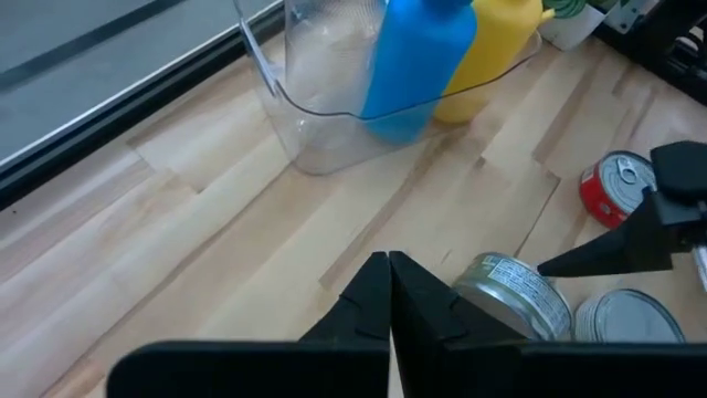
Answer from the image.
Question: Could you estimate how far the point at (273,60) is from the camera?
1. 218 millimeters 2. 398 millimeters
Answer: 2

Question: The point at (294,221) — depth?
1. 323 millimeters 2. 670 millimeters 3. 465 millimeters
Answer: 1

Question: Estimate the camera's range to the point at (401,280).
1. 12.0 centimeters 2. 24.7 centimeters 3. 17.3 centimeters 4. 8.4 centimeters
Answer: 4

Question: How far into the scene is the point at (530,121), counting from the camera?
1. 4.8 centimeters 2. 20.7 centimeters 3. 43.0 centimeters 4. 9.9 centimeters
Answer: 3

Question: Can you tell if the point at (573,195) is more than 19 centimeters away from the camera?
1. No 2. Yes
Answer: 2

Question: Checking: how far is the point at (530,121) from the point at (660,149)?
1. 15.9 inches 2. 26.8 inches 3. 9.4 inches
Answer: 3

